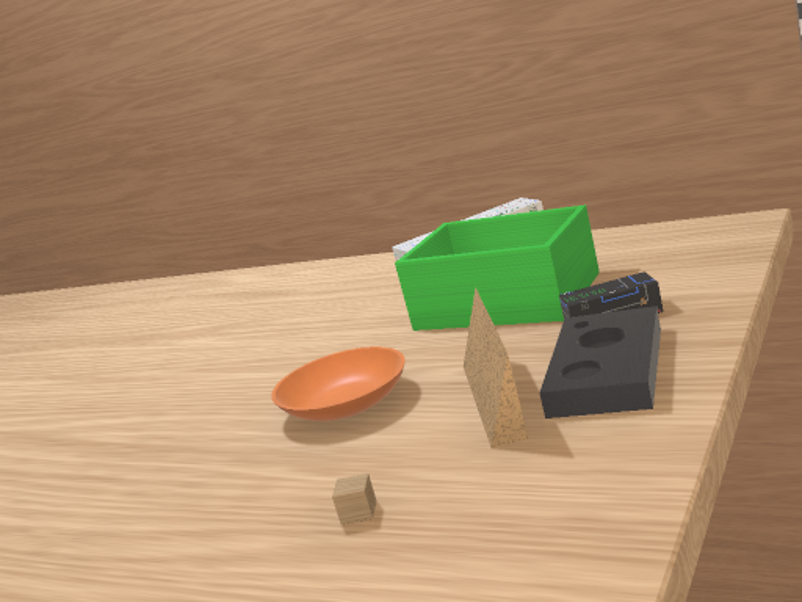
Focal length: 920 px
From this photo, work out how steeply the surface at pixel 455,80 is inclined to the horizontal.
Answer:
Approximately 90 degrees
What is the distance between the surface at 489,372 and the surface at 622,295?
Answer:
Approximately 15.3 cm
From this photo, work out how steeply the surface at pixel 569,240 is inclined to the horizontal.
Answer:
Approximately 89 degrees
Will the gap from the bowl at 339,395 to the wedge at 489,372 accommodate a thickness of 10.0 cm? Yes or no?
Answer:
No
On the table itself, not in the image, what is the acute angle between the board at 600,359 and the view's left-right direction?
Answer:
Approximately 73 degrees
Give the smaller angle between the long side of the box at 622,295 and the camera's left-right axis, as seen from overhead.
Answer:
Approximately 5 degrees
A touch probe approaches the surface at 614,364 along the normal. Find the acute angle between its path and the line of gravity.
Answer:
Approximately 0 degrees
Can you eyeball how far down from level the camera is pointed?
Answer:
Approximately 18 degrees
